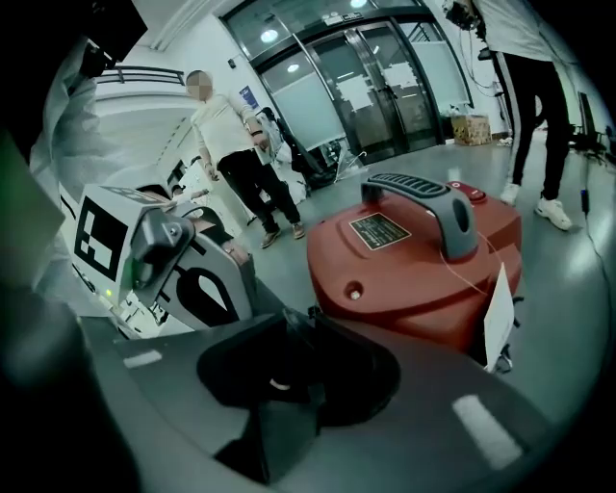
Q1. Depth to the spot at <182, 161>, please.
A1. I'd say 2.322m.

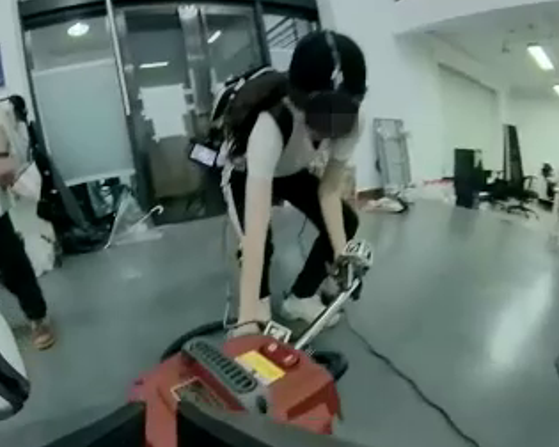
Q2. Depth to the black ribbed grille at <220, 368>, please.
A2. I'd say 0.264m.

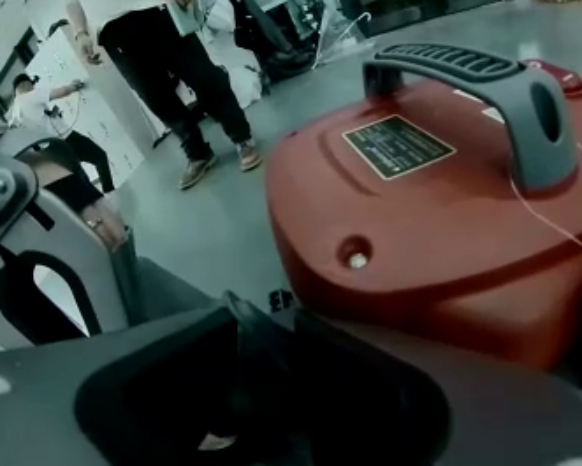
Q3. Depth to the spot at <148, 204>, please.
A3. I'd say 1.404m.

